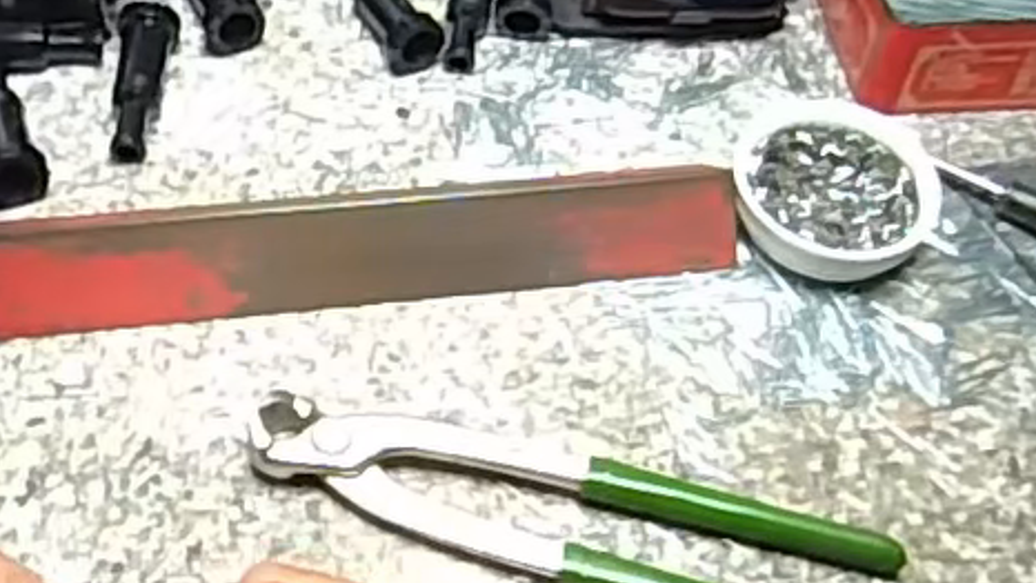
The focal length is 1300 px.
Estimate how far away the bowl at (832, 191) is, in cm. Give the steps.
Edge pixels: (734, 192), (943, 192)
True span ≈ 7.7 cm
Apparent span = 943 - 734 = 209 px
Distance = focal length · true span / apparent span = 1300 · 7.7 / 209 = 47.9 cm
